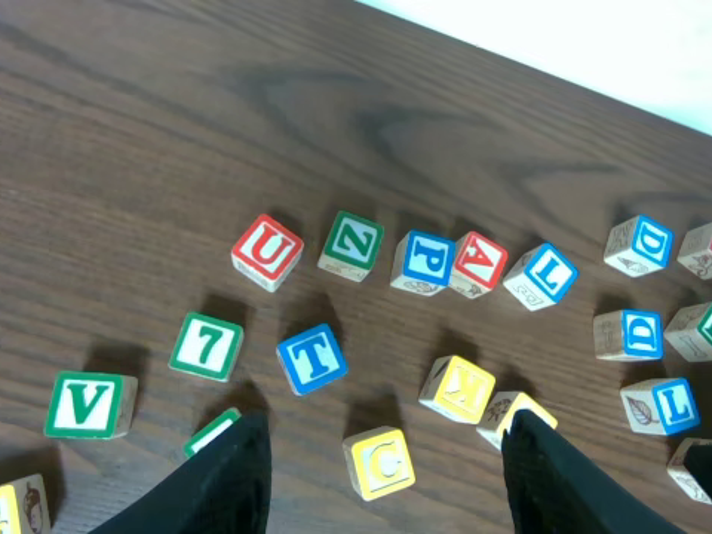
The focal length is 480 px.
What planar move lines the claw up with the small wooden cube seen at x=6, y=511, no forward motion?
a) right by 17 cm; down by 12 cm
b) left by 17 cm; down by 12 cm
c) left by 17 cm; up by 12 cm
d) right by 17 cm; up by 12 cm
b)

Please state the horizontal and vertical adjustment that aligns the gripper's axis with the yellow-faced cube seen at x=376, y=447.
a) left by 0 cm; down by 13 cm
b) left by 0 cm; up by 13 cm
a)

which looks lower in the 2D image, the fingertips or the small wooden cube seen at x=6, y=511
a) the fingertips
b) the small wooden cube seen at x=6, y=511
b)

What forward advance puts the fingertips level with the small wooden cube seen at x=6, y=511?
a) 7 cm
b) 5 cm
a)

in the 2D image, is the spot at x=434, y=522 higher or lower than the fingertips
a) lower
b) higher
a)

